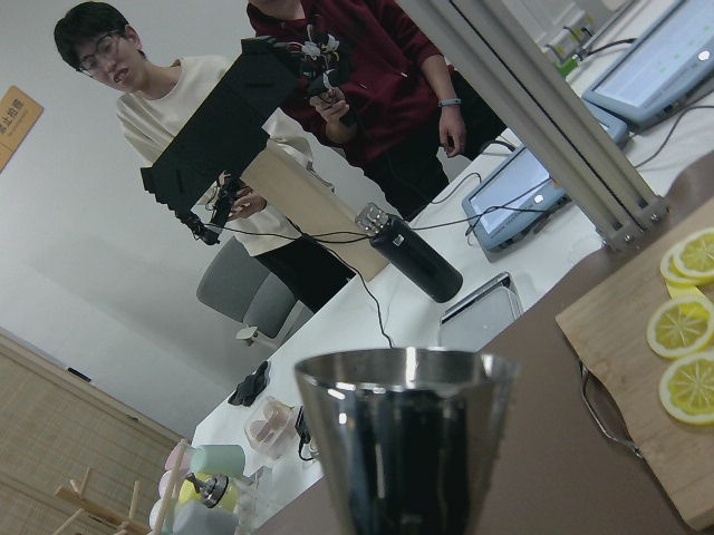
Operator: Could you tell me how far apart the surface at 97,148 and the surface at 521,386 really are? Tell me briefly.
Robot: 232.2 cm or so.
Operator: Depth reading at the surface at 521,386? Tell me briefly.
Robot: It's roughly 54.9 cm from the lens.
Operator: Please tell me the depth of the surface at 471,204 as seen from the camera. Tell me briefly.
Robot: I'd estimate 105.6 cm.
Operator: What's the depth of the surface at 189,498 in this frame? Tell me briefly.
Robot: About 86.8 cm from the camera.
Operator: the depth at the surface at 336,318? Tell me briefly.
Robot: It's about 129.0 cm away.
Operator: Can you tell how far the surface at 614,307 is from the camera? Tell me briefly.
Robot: Close to 50.3 cm.
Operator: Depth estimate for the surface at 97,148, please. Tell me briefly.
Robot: It's about 232.5 cm away.
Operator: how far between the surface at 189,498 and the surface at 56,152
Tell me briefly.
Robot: ~201.1 cm
